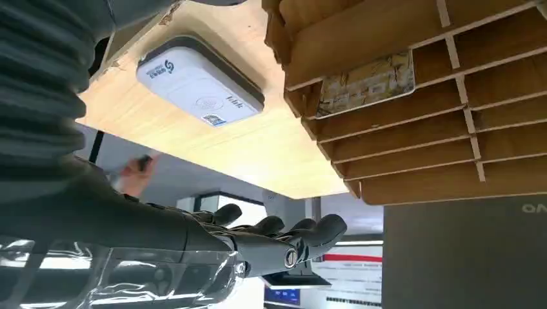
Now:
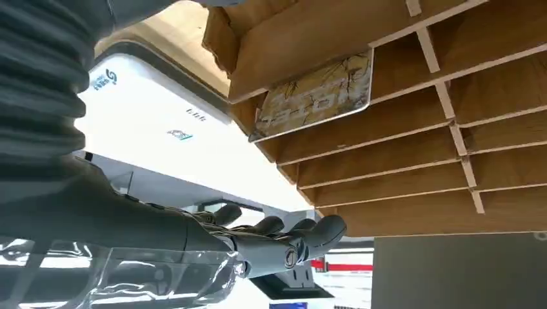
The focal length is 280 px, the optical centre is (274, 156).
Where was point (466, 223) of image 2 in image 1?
[470, 190]
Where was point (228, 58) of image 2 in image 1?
[284, 53]
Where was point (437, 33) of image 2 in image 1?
[461, 39]
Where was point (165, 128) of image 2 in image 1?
[203, 113]
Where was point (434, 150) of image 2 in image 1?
[449, 129]
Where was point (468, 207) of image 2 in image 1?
[472, 177]
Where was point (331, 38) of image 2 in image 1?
[377, 41]
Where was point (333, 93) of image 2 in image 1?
[384, 81]
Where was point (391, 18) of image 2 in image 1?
[426, 27]
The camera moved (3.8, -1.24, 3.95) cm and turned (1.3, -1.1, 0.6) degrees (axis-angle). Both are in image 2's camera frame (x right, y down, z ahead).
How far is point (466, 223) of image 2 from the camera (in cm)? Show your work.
In image 1: (470, 190)
Lens distortion: small
Without the rotation = (470, 190) rotated by (-1.3, 1.1, -0.6) degrees = (479, 195)
Shift in y = 195 - 223 = -28 px
Pixels from centre = 195 - 156 = 39 px
Depth = (focal length * move down - pixels from centre * move ahead) / shift = (280 * (-1.24) - 39 * 3.95) / (-28) = (-347.2 - 154.05) / (-28) = -501.25 / (-28) = 17.9 cm
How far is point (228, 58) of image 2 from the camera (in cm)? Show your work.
In image 1: (284, 53)
Lens distortion: small
Without the rotation = (284, 53) rotated by (-1.3, 1.1, -0.6) degrees = (288, 60)
Shift in x = 288 - 228 = 60 px
Pixels from centre = 288 - 274 = 14 px
Depth = (focal length * move right - pixels from centre * move ahead) / shift = (280 * 3.8 - 14 * 3.95) / 60 = (1064 - 55.3) / 60 = 1008.7 / 60 = 16.8 cm
